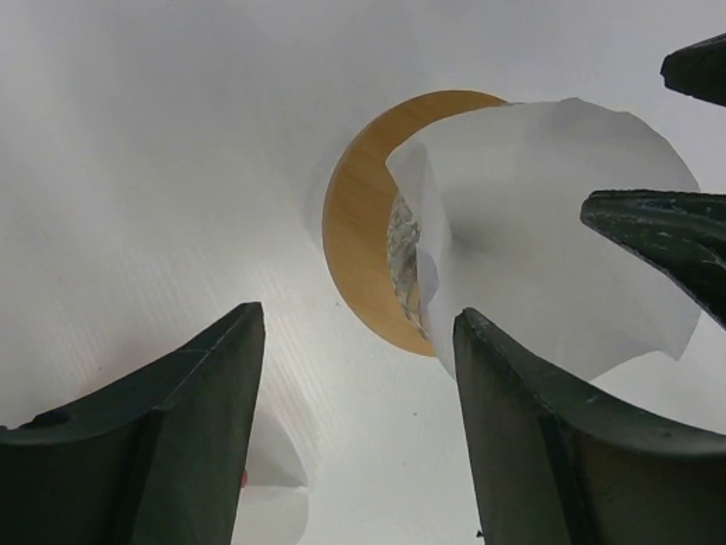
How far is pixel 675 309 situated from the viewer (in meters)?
0.182

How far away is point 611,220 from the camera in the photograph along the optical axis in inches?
5.69

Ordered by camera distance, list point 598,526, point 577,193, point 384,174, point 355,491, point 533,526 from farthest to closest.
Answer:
point 355,491 → point 384,174 → point 577,193 → point 533,526 → point 598,526

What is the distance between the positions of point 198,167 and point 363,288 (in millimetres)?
169

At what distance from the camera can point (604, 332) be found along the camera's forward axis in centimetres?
18.6

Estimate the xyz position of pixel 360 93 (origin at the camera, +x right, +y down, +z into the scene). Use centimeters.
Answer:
(-0.2, -12.2, 36.5)

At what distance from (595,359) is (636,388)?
324 millimetres

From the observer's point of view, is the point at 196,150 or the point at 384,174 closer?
the point at 384,174

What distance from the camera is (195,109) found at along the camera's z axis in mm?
340

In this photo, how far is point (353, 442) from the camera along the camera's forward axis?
0.406m

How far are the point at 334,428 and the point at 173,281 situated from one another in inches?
6.17

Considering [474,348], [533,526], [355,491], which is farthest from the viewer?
[355,491]

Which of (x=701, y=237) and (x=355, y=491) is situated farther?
(x=355, y=491)

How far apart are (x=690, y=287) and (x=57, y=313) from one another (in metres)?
0.343

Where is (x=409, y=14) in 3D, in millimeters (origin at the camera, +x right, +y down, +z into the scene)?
(32, -176, 364)

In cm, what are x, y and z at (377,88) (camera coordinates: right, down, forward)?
(1.0, -12.6, 36.7)

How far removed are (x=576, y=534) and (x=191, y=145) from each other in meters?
0.329

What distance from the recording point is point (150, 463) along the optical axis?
0.236ft

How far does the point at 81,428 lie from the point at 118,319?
0.307m

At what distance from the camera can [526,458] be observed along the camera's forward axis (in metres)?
0.085

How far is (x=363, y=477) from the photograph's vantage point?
413 millimetres

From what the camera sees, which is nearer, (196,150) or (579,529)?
(579,529)

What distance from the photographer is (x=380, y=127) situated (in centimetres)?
22.9
